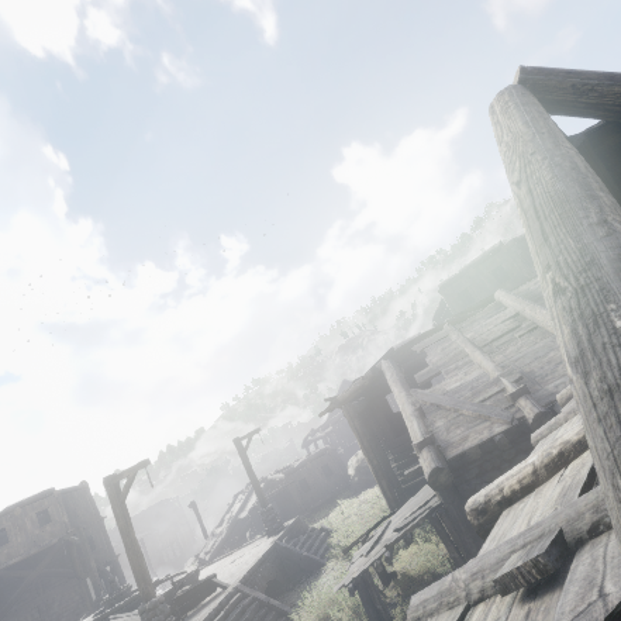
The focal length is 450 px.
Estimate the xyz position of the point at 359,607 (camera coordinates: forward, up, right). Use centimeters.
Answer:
(1212, -752, 125)

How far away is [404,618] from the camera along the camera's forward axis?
11.0m

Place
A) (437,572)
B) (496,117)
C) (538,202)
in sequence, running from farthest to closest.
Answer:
(437,572) → (496,117) → (538,202)

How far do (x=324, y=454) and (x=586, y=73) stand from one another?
115ft

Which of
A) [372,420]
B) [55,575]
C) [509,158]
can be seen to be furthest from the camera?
[55,575]

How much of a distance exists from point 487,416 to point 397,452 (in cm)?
1028

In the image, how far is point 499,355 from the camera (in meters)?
12.9

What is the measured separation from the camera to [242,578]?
16056 millimetres

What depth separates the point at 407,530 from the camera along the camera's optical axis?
10888 millimetres

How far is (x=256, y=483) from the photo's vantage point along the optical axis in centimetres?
2291

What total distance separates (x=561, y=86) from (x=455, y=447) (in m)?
8.31

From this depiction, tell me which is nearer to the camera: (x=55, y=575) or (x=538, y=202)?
(x=538, y=202)

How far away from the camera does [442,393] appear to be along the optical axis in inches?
507

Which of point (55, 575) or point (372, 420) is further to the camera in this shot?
point (55, 575)

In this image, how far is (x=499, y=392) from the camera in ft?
37.6

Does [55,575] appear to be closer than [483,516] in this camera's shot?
No

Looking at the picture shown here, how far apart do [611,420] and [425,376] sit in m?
13.2

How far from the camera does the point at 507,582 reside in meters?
2.81

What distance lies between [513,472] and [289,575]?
1715 centimetres

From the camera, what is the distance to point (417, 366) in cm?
2059

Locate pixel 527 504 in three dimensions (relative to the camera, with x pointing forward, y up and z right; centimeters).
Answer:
(436, -178, 201)

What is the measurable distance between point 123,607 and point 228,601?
5365 mm

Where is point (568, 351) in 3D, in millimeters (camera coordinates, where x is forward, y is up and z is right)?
(1681, -142, 941)
